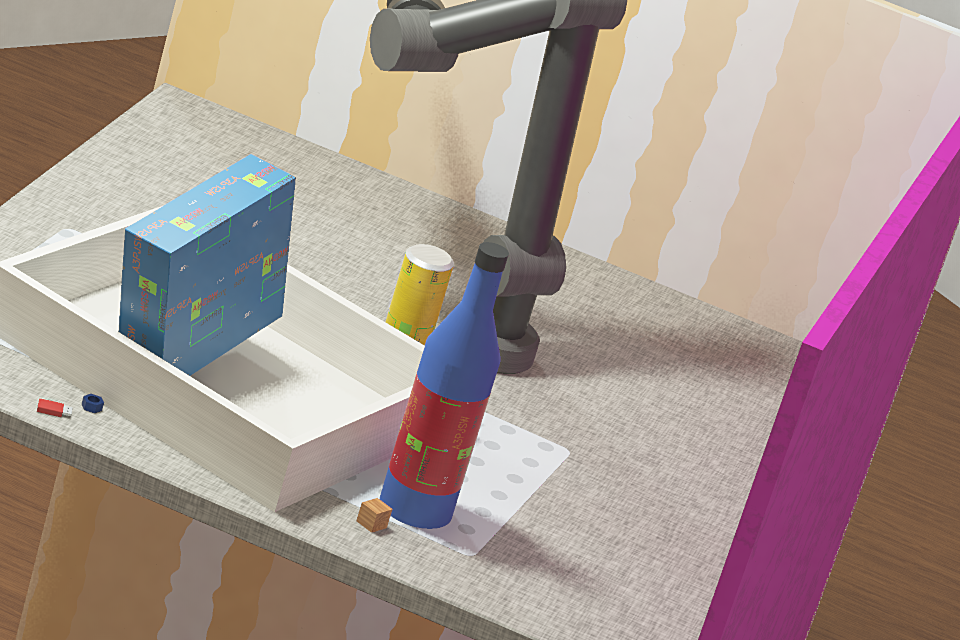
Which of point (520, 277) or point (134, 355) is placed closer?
point (134, 355)

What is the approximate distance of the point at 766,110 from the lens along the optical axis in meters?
4.265

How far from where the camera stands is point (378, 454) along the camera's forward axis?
3.830m

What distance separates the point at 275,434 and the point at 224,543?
3.464 ft

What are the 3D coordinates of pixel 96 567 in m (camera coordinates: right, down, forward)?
(-0.490, 0.316, 4.798)

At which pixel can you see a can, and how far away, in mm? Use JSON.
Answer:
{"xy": [420, 291], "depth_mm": 3977}

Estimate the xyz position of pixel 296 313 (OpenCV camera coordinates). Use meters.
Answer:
(-0.196, -0.007, 4.004)

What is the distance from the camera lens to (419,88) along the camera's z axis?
440.0 centimetres

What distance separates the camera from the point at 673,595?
12.367 feet

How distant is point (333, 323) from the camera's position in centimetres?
397.8

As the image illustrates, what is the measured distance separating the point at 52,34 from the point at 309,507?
3.160m

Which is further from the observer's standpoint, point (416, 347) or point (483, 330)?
point (416, 347)

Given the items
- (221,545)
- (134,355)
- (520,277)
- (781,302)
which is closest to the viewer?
(134,355)

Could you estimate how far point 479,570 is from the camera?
12.177 ft

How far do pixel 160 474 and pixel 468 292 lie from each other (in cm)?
35.7

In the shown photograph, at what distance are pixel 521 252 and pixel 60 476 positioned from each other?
97.1 cm

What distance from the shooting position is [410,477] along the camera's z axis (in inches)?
146.84

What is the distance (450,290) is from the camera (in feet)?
13.875

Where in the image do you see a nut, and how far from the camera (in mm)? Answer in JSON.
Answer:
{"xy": [92, 403], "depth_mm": 3775}
